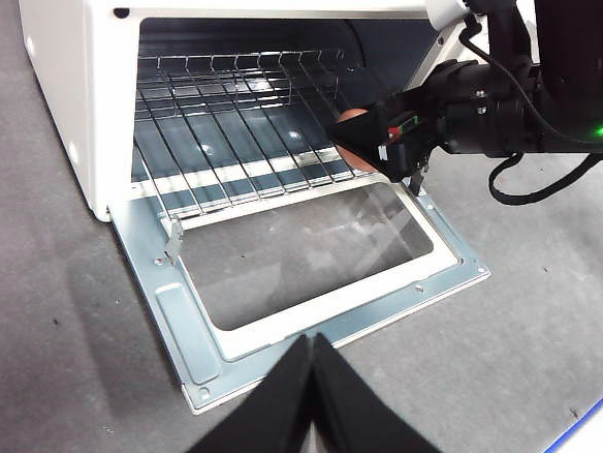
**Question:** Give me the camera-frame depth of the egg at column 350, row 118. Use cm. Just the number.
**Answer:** 39.3

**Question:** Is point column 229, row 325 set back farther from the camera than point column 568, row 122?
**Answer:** Yes

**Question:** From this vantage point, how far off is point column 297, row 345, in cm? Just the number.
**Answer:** 11.0

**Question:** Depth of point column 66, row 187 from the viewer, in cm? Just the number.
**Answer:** 38.9

